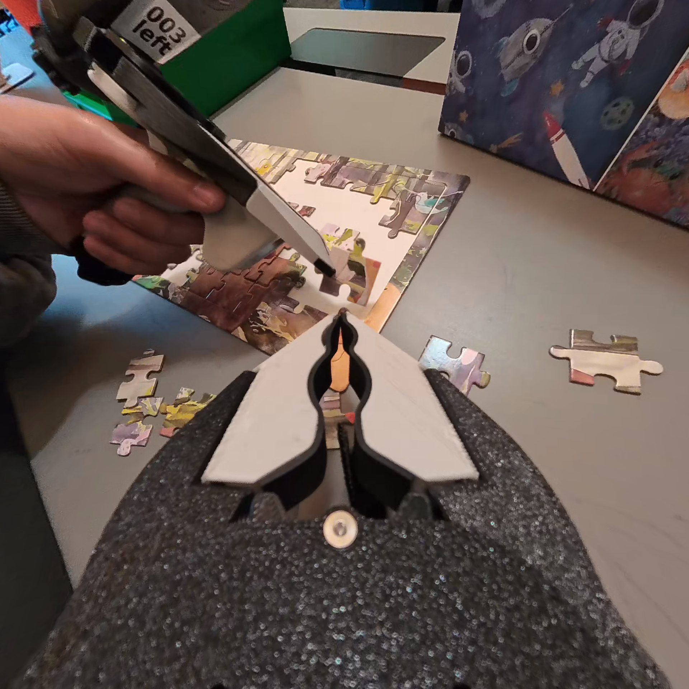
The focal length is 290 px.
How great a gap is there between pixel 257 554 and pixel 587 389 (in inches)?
7.20

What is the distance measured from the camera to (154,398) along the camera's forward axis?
0.696 ft

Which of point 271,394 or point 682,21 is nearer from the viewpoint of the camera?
point 271,394

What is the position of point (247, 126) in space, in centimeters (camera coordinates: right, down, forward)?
(-12.5, -28.1, 37.3)

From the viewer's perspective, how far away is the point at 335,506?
15.6 centimetres

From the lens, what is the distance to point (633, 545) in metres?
0.126

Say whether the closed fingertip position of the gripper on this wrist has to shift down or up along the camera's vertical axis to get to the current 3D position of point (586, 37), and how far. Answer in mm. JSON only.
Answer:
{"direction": "up", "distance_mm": 173}

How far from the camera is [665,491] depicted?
13.1 cm

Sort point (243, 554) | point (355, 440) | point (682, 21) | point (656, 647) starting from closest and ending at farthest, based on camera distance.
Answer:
point (243, 554)
point (355, 440)
point (656, 647)
point (682, 21)

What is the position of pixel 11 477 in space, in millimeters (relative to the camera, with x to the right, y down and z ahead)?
(-223, 89, 193)

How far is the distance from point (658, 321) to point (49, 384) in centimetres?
43.4

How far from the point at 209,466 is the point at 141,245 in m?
0.177

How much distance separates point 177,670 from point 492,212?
27.5cm

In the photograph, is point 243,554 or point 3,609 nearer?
point 243,554

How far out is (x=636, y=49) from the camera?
0.540ft

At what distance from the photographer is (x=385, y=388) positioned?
0.290 feet

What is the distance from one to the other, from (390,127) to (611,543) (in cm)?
37.1

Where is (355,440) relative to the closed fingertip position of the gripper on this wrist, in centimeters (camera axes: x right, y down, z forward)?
(0.4, 4.0, -7.8)

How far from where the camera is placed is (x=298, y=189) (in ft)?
0.959

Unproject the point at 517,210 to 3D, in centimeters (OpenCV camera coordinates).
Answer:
(13.3, -10.3, 22.2)

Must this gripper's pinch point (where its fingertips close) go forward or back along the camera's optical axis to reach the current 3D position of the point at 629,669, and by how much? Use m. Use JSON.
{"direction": "back", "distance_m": 0.112}

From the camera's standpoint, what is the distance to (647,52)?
6.39 inches

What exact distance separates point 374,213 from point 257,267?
4.44 inches

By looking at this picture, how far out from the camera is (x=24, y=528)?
0.175 meters

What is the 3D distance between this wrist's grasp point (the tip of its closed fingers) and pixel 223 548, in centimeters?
11.6

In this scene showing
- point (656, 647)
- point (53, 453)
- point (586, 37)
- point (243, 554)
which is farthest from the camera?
point (53, 453)

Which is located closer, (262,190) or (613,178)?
(262,190)
